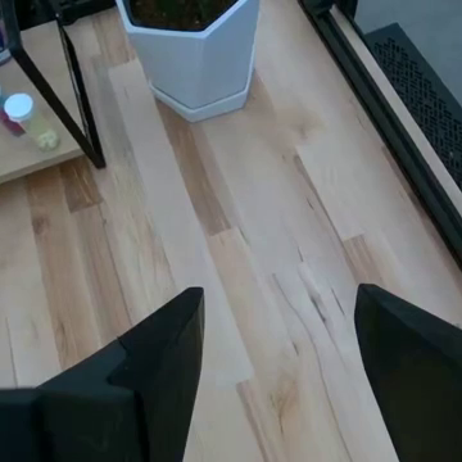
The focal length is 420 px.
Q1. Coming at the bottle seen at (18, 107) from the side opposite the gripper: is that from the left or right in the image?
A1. Left

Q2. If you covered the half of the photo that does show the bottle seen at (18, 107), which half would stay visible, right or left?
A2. Right

